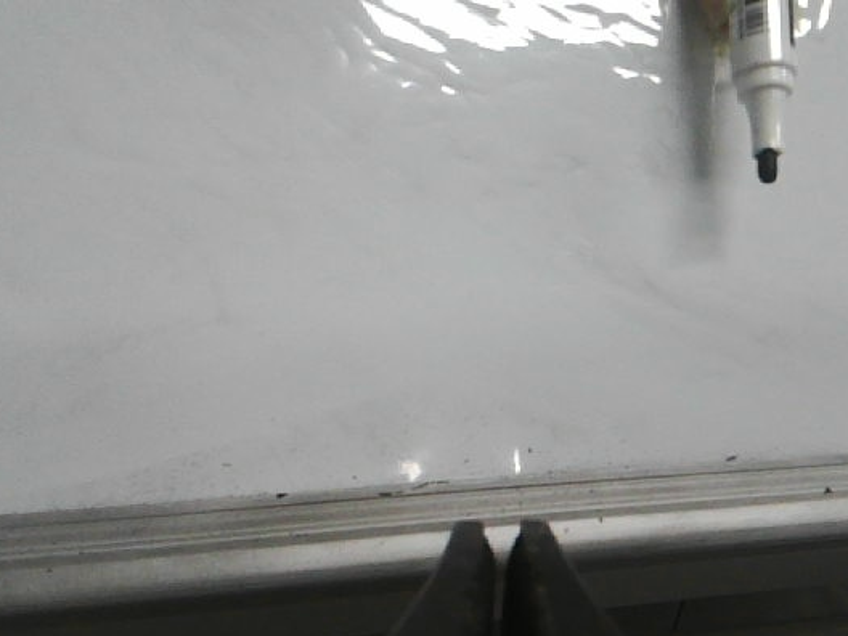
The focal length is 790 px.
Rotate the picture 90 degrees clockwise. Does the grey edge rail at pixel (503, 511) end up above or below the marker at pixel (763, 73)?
above
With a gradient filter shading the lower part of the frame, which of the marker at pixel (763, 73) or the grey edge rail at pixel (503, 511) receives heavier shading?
the grey edge rail
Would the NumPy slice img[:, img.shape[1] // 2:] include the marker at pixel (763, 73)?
yes
